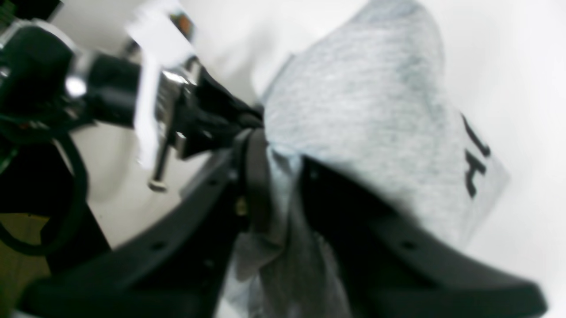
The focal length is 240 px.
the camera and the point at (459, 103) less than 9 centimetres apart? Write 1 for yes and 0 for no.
0
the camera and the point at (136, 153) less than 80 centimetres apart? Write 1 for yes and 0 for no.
1
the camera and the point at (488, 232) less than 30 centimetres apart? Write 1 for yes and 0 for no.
1
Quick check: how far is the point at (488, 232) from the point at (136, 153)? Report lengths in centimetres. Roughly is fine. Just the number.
38
